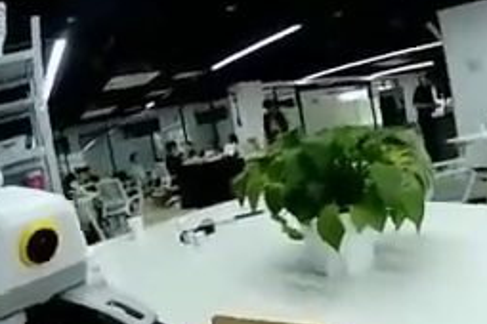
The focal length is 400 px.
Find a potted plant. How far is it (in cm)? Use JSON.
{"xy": [335, 183], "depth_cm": 69.5}
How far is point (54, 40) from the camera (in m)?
3.470
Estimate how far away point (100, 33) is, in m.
3.801
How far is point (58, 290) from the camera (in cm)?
21.7
